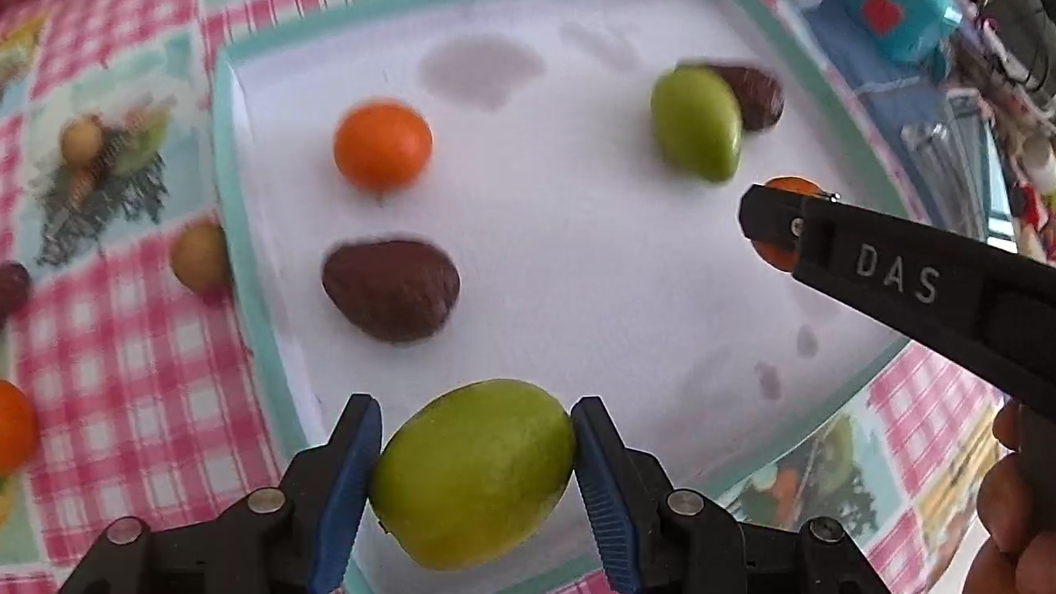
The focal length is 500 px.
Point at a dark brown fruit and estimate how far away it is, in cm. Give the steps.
Location: (396, 288)
Opposite edges: (326, 291), (458, 291)
Size in pixels = 458 - 326 = 132 px
Actual size ~ 4.2 cm
Depth = focal length * actual size / size in pixels = 500 * 4.2 / 132 = 15.9 cm
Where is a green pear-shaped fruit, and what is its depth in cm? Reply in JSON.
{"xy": [476, 467], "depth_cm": 8.9}
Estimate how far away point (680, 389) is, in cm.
16.9
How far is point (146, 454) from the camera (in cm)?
14.6
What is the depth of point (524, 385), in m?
0.109
